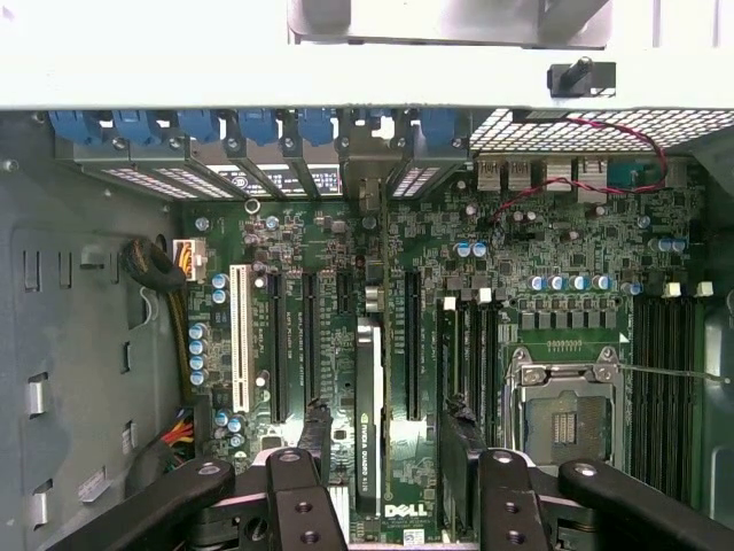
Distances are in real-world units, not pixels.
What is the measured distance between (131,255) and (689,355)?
0.324m

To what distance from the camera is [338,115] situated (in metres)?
0.161

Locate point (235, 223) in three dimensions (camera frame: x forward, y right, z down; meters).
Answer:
(0.271, -0.078, -0.034)

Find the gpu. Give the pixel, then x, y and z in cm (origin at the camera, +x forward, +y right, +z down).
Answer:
[367, 414], at (20.5, 0.1, 6.1)

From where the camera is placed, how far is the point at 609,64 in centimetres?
12.5

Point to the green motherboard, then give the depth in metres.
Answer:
[539, 246], 0.277 metres

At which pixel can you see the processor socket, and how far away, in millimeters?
[564,419], 280 millimeters

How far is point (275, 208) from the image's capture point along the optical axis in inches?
10.67

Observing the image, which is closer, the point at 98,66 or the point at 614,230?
the point at 98,66

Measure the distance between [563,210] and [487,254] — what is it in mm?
54

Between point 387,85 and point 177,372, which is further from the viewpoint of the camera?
point 177,372

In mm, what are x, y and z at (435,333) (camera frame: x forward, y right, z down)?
(276, 42, 32)

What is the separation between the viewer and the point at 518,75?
12.4 cm

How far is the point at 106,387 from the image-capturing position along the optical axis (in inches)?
7.73

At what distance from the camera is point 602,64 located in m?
0.125

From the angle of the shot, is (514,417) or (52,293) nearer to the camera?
(52,293)

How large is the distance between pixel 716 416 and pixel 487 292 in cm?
16.8

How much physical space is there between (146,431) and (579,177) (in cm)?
26.8

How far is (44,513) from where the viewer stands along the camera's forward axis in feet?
0.508

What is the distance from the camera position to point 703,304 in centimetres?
27.9
